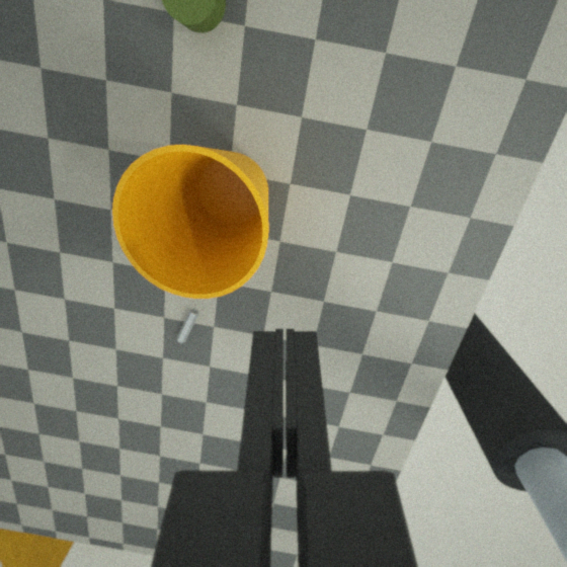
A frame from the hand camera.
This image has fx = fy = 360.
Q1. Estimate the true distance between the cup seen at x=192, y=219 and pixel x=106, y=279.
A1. 4.9 inches

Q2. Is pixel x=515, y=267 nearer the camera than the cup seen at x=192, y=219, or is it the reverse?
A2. The cup seen at x=192, y=219

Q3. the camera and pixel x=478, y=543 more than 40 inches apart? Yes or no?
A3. Yes

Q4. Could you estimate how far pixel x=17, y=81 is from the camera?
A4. 10.6 inches

